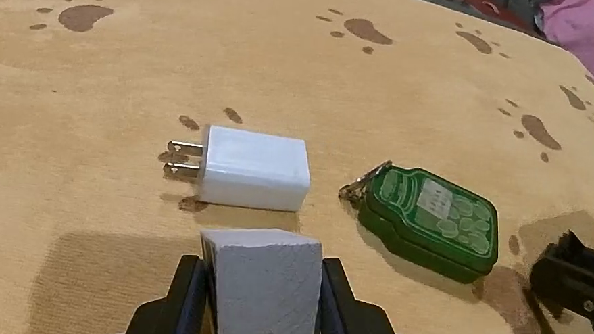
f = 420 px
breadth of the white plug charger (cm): 3
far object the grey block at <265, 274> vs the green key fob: green key fob
